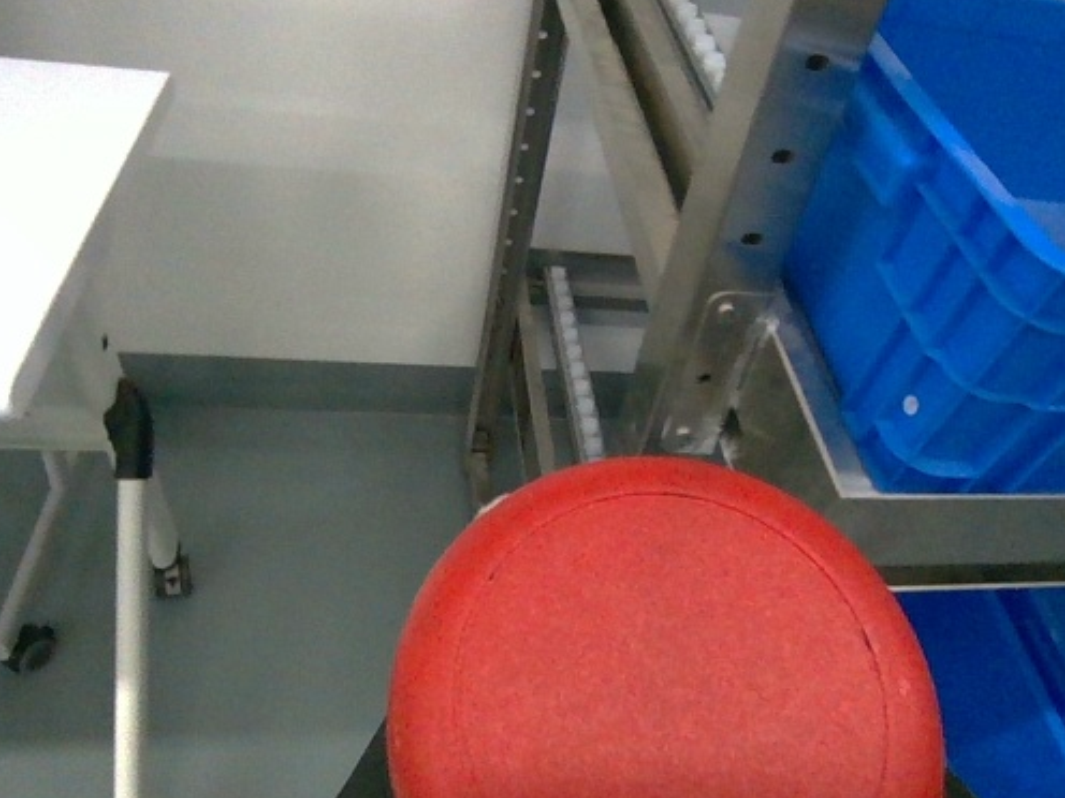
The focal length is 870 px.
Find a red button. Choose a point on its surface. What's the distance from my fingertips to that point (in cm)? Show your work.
Where the fingertips would meet: at (605, 612), depth ≈ 10.0 cm
Red button: at (666, 696), depth ≈ 6.2 cm
Forward = object depth − fingertip depth = 6.2 − 10.0 = -3.8 cm
Right of the fingertips ≈ 0.1 cm
Down from the fingertips ≈ -0.2 cm
Straight-line distance = √(forward² + right² + down²) = √((-3.8)² + 0.1² + (-0.2)²) = 3.8 cm
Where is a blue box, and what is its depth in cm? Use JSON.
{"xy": [995, 262], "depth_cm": 37.8}
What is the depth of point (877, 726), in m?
0.060
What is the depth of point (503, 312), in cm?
121.7
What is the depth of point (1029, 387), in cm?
40.4
